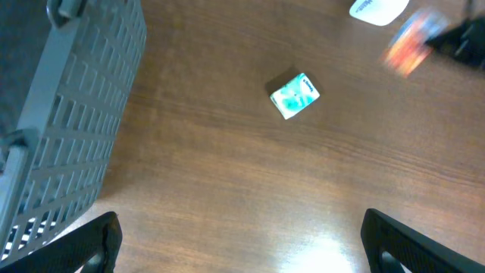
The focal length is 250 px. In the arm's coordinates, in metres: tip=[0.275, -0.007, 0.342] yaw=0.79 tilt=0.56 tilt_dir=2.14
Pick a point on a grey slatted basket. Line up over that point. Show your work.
Grey slatted basket: pixel (51, 178)
Going straight down, the gripper lands at: (215, 172)
Error right in the picture ≈ -0.164 m
Error up in the picture ≈ 0.004 m
Picture right, in the arm's axes = (cos(yaw), sin(yaw)) = (cos(0.79), sin(0.79)) = (0.704, 0.710)
Picture up, in the arm's axes = (-sin(yaw), cos(yaw)) = (-0.710, 0.704)
Move = error right * picture right + error up * picture up = -0.164 * (0.704, 0.710) + 0.004 * (-0.710, 0.704) = (-0.118, -0.114) m
Goal = tip + move = (0.275, -0.007) + (-0.118, -0.114) = (0.157, -0.121) m
Distance to move = sqrt((-0.118)^2 + (-0.114)^2) = 0.164 m
Already lined up (within 0.02 m)? 0.164 >= 0.02, so no
